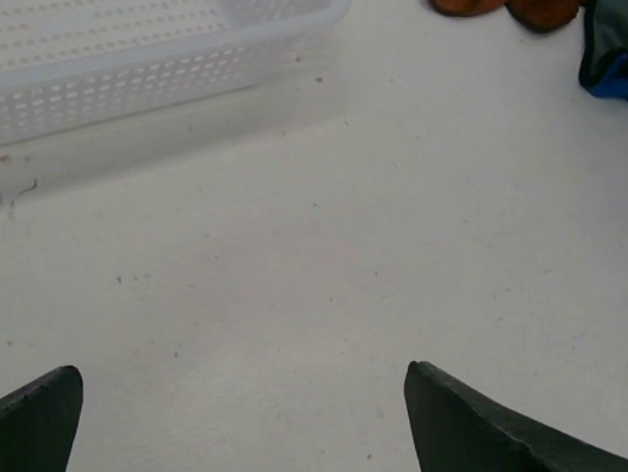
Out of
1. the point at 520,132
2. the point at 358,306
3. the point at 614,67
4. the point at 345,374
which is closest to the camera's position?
the point at 345,374

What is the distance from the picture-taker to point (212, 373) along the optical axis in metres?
0.354

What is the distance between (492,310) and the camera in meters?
0.444

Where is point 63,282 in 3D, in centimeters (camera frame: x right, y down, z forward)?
(-16.4, 3.0, 35.0)

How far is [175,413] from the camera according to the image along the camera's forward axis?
33.6 centimetres

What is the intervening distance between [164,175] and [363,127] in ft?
0.581

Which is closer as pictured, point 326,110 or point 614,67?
point 326,110

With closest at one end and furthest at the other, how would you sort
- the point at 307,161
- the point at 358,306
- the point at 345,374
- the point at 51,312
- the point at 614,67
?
the point at 51,312 < the point at 345,374 < the point at 358,306 < the point at 307,161 < the point at 614,67

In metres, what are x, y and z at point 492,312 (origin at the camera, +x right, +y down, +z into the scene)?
(0.140, 0.060, 0.443)

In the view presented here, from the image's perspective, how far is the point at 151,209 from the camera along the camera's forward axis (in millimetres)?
391

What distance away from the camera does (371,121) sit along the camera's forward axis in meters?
0.490

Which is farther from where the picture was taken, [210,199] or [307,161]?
[307,161]

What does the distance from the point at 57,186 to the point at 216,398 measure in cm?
18.4

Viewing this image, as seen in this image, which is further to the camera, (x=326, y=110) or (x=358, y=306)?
(x=326, y=110)

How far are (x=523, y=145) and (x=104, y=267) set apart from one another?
39.1 centimetres

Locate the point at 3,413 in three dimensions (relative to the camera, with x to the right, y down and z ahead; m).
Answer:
(-0.059, 0.033, 0.098)

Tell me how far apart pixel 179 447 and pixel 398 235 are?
23.1 centimetres

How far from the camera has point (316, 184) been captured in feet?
1.457

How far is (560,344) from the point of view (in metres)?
0.449

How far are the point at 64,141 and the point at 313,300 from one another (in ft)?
0.699

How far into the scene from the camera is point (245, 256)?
398mm

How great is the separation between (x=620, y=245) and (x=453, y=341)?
0.686ft

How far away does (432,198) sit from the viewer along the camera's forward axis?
0.474 metres
